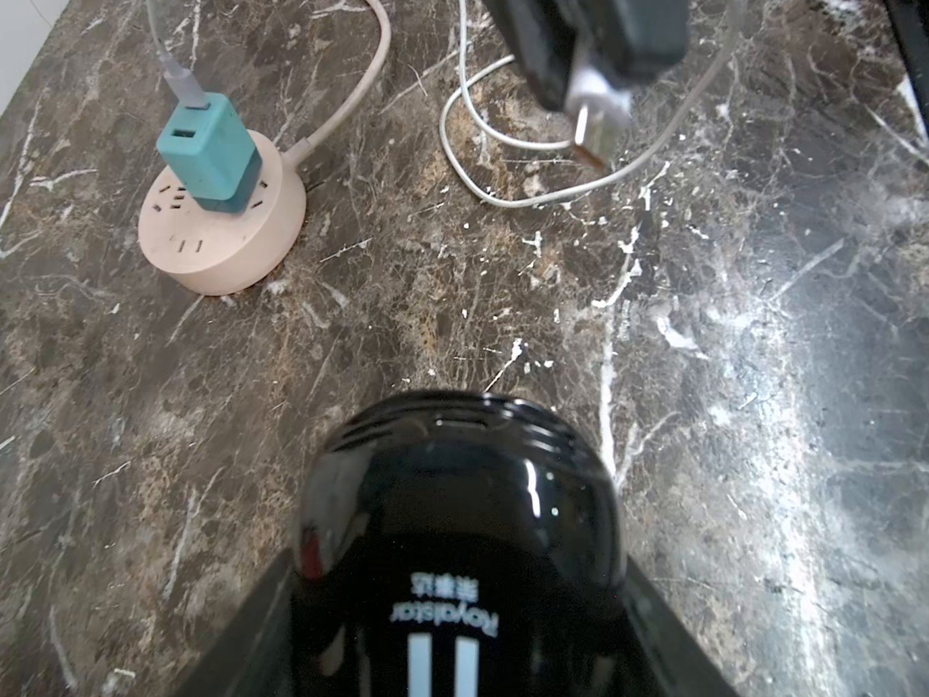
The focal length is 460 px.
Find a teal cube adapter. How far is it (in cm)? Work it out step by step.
Position in the image: (207, 144)
Edges: (177, 177), (249, 134)
Size in the image = √((249 - 177)² + (177 - 134)²) = 84 px
Actual size ≈ 4.4 cm
Distance from the camera = focal length · actual size / size in the image = 460 · 4.4 / 84 = 24.1 cm
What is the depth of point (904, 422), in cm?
18.1
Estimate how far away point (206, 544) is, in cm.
22.9
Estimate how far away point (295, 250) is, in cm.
28.7
